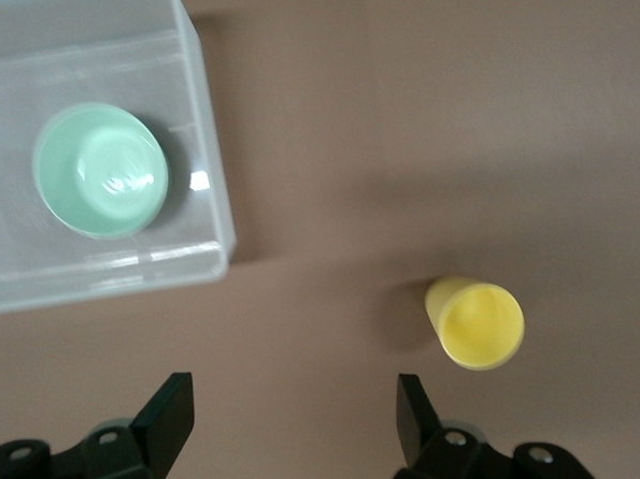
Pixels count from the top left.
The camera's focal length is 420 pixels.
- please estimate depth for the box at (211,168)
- 0.365 meters
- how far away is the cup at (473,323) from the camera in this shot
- 0.432 meters
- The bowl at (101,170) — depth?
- 0.420 meters
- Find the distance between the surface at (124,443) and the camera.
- 0.106 meters
